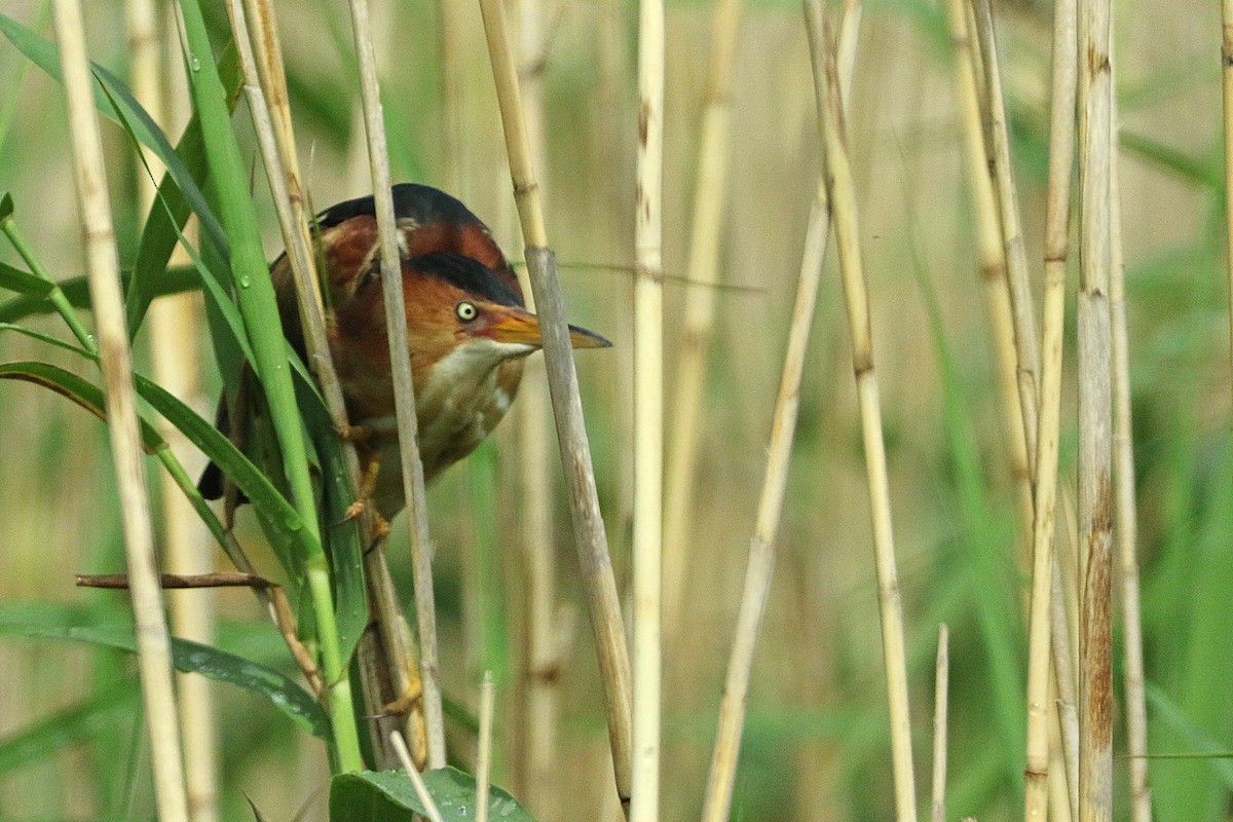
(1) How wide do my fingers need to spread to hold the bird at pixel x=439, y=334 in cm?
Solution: 11.4 centimetres.
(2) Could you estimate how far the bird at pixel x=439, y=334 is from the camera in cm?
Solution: 71.2 centimetres.
